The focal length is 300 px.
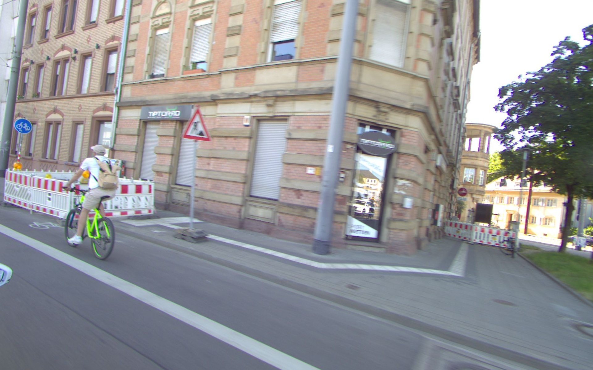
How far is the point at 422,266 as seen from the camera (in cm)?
726

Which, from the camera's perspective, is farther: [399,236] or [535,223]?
[535,223]

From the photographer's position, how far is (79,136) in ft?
50.1

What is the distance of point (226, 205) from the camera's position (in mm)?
9700

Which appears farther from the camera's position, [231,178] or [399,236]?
[231,178]

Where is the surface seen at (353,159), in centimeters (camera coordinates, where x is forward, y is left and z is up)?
(808, -146, 85)

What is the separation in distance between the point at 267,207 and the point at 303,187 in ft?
4.69

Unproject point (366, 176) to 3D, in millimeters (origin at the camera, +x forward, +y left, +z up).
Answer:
(19355, -4346, 1005)

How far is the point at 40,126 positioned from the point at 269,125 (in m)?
15.7

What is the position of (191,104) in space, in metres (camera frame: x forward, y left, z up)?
(11.00, 3.86, 3.09)

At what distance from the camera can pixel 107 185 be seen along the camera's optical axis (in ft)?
16.1

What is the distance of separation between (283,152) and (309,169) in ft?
3.88

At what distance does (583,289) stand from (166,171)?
12712 millimetres

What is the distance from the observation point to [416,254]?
32.0ft

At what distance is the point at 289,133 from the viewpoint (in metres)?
8.51

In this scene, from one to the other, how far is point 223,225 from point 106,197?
474cm

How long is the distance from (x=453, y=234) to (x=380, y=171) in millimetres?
12898

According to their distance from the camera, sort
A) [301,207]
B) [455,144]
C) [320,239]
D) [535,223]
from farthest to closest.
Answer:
[535,223] → [455,144] → [301,207] → [320,239]

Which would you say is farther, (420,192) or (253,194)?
(420,192)

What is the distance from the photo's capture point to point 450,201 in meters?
23.5

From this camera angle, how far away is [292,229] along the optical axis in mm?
8418

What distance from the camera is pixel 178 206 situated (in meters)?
11.2

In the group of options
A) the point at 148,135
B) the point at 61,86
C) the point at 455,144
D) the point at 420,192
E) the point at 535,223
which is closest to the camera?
the point at 420,192
